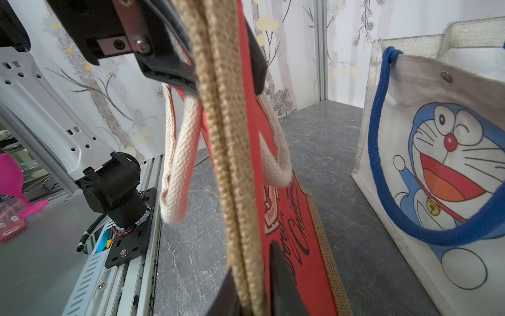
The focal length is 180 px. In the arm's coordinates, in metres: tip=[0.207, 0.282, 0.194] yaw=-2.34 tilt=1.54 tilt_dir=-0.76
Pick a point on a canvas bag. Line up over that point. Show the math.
Canvas bag: pixel (428, 173)
Where the gripper would land: (257, 254)
Offset right in the image: about 0.184 m
Offset up in the image: about 0.110 m
Image right, in the arm's axes = (cos(yaw), sin(yaw)) = (cos(-2.34), sin(-2.34)) = (-0.696, -0.718)
Image up, in the arm's axes = (-sin(yaw), cos(yaw)) = (0.718, -0.696)
Move = offset right * image right + offset up * image up = 0.184 * (-0.696, -0.718) + 0.110 * (0.718, -0.696) = (-0.049, -0.209) m
New position = tip + move = (0.207, 0.282) + (-0.049, -0.209) = (0.158, 0.073) m
Distance to move = sqrt((-0.049)^2 + (-0.209)^2) = 0.215 m
Lined up before moving (within 0.02 m)? 0.215 >= 0.02, so no
